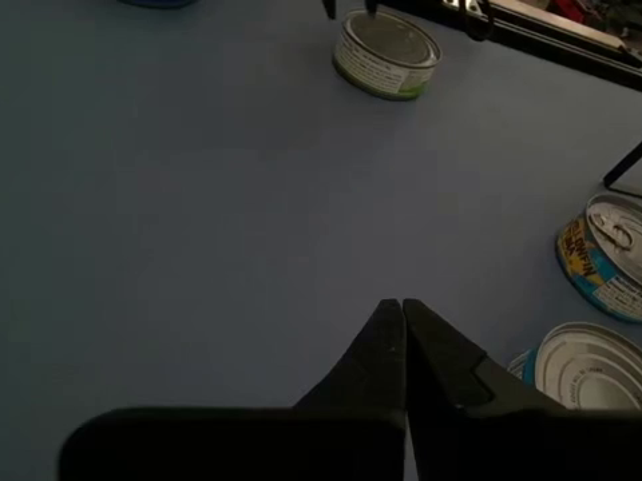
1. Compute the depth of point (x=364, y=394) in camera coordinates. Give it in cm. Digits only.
6
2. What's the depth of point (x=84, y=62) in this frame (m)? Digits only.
0.28
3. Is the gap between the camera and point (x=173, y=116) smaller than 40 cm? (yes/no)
Yes
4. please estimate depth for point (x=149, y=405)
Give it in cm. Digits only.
17
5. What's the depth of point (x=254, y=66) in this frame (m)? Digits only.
0.33
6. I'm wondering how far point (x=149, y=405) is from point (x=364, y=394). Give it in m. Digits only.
0.14
